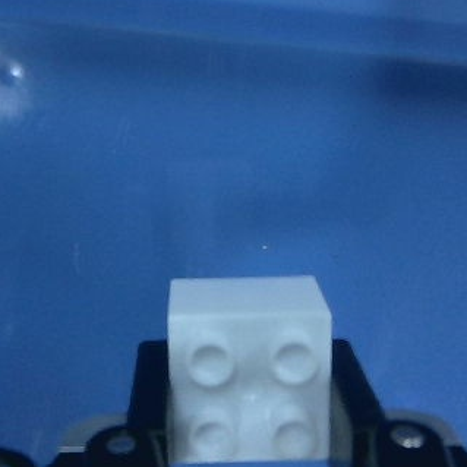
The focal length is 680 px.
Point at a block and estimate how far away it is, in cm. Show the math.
Pixel: (249, 340)
Edges: (249, 279), (252, 460)
Apparent size = sqrt((252 - 249)^2 + (460 - 279)^2) = 181 px
True size: about 3.7 cm
Depth = focal length * true size / apparent size = 680 * 3.7 / 181 = 13.9 cm
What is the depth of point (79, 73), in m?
0.195
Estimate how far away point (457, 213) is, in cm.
20.7
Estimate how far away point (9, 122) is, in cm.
19.6
